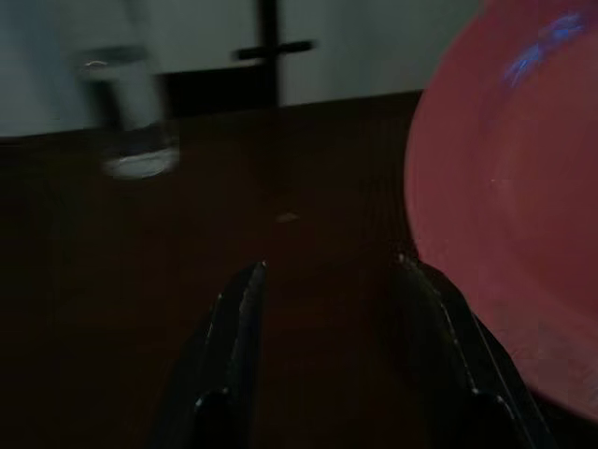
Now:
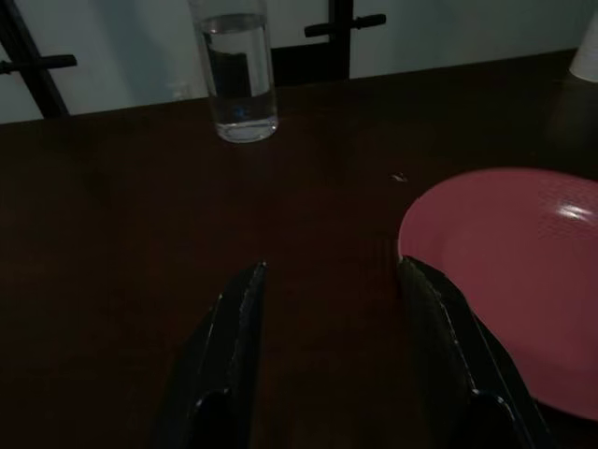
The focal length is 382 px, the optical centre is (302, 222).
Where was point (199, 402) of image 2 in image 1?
on the gripper
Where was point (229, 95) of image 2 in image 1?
[112, 129]
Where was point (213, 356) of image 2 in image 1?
on the gripper
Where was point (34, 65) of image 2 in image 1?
out of view
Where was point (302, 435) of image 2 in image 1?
out of view
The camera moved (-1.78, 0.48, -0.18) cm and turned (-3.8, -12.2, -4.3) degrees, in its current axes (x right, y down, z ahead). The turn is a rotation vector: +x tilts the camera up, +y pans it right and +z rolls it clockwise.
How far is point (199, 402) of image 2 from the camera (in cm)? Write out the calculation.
In image 1: it moves with the camera, so can't triangulate
Depth: about 6.3 cm
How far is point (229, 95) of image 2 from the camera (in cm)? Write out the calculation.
In image 1: (112, 129)
Lens distortion: small
Corrected for the turn = (112, 129) rotated by (3.8, 12.2, 4.3) degrees = (210, 99)
Parallax in x = 210 - 229 = -19 px
Pixels from centre = 210 - 302 = -92 px
Depth = (focal length * move right - pixels from centre * move ahead) / parallax = (382 * (-1.78) - (-92) * (-0.18)) / (-19) = (-679.96 - 16.56) / (-19) = -696.52 / (-19) = 36.7 cm
